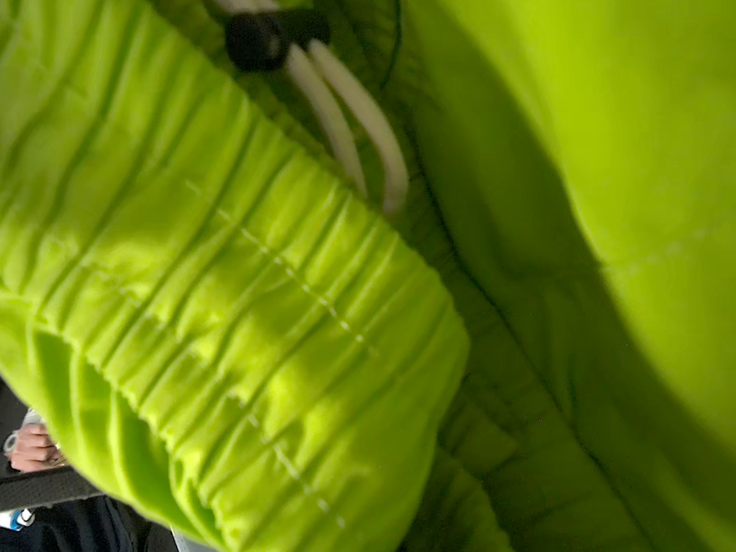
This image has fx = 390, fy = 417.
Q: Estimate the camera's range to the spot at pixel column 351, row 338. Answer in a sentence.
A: Seen from the camera, the spot at pixel column 351, row 338 lies at a depth of 0.061 m.
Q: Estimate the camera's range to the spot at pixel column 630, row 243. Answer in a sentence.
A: Seen from the camera, the spot at pixel column 630, row 243 lies at a depth of 0.066 m.
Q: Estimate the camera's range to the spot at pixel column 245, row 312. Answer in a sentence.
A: Seen from the camera, the spot at pixel column 245, row 312 lies at a depth of 0.056 m.
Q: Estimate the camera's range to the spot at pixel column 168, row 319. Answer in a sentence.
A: Seen from the camera, the spot at pixel column 168, row 319 lies at a depth of 0.057 m.
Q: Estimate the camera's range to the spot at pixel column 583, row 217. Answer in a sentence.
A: Seen from the camera, the spot at pixel column 583, row 217 lies at a depth of 0.069 m.
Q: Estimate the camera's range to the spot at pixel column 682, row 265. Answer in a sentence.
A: Seen from the camera, the spot at pixel column 682, row 265 lies at a depth of 0.063 m.
